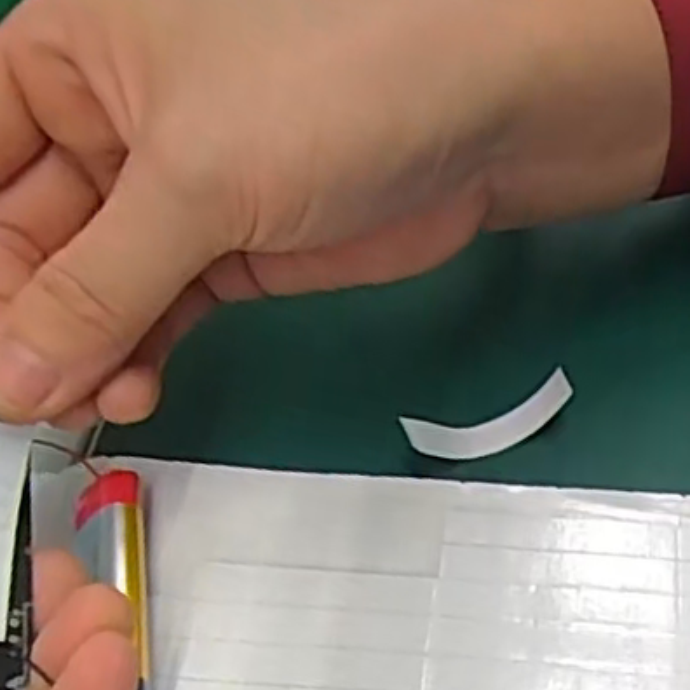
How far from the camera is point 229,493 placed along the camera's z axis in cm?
22.8

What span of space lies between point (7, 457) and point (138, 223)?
0.163 feet

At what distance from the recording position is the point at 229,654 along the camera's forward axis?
0.206 metres

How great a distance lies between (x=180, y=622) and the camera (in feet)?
0.694

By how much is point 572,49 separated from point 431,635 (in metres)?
0.116

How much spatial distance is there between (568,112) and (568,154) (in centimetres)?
1.0

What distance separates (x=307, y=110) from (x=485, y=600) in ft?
0.325

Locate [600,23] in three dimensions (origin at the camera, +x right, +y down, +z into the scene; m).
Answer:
(0.048, -0.061, 0.195)

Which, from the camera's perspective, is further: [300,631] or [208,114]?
[300,631]

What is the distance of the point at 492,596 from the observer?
0.668ft

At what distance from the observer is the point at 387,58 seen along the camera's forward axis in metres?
0.178

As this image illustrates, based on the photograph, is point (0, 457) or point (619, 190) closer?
point (0, 457)

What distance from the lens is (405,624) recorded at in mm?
203

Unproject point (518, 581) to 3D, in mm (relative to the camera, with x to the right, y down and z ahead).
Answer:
(35, 48, 204)

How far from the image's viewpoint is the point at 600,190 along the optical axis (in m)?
0.217

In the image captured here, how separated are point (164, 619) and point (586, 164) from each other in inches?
4.93

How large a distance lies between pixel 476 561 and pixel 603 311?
3.05 inches

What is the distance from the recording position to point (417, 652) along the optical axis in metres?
0.199

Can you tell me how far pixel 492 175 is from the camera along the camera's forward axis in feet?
0.670

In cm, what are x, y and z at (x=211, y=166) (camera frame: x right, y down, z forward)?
(-2.1, -2.8, 17.6)
